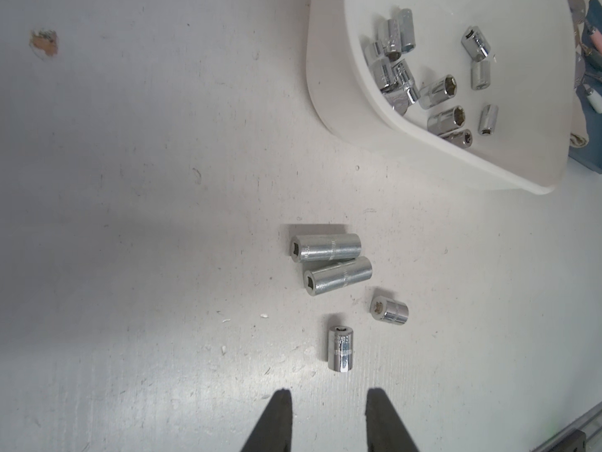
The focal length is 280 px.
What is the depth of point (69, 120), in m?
0.128
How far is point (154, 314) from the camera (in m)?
0.147
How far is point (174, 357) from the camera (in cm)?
15.2
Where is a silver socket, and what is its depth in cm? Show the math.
Pixel: (340, 246)
Opposite edges: (290, 249), (361, 246)
Span in pixels = sqrt((361 - 290)**2 + (249 - 246)**2) = 71 px
Physical span ~ 5.1 cm
Depth = focal length * physical span / span in pixels = 280 * 5.1 / 71 = 20.1 cm
